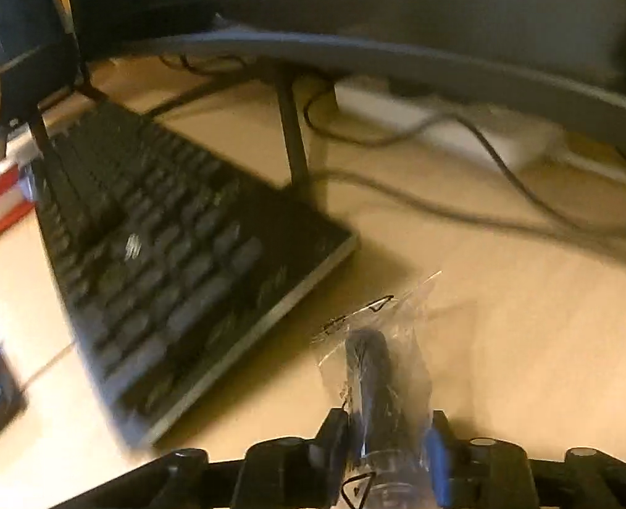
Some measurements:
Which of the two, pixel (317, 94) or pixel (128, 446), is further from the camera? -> pixel (317, 94)
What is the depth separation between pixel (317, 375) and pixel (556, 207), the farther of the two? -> 4.3 centimetres
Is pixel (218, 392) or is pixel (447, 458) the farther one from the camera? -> pixel (218, 392)
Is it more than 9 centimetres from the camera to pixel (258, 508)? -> no
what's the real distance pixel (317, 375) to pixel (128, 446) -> 9.7 centimetres
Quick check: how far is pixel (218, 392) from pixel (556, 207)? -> 22.5 centimetres
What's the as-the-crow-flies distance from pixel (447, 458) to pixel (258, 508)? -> 4.4 centimetres
